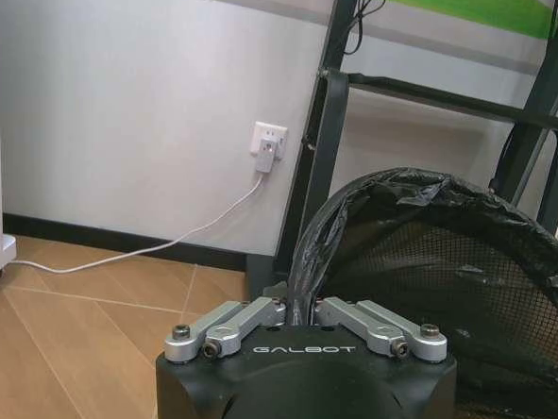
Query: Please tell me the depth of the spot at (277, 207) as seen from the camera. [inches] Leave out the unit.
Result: 40.7
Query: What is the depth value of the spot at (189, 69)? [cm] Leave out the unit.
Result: 90.3
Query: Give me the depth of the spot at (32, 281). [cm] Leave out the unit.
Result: 84.2
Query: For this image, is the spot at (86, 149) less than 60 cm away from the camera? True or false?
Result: false
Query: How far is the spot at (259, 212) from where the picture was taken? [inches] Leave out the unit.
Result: 40.8
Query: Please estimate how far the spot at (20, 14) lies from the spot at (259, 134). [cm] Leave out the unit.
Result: 61.3
